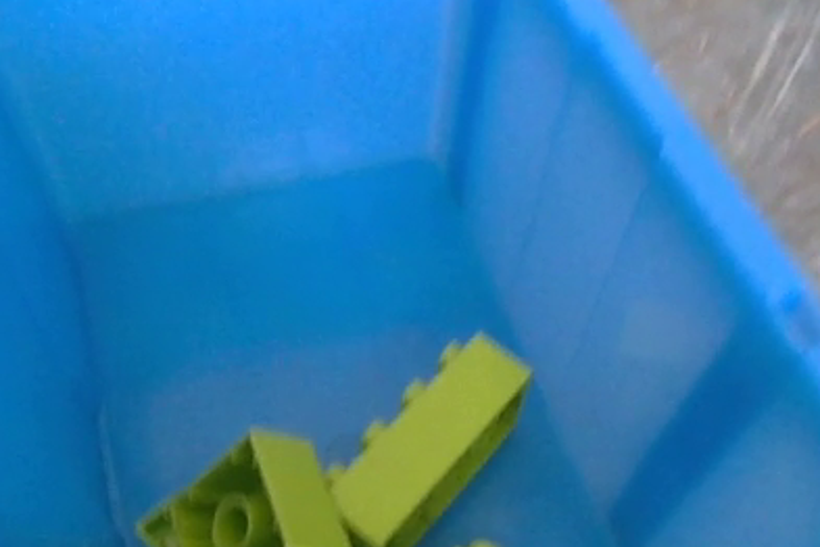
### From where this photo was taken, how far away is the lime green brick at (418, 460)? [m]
0.203m

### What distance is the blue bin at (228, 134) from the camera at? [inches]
10.4in

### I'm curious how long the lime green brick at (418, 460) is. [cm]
6.4cm

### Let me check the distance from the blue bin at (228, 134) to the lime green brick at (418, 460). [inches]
5.2in

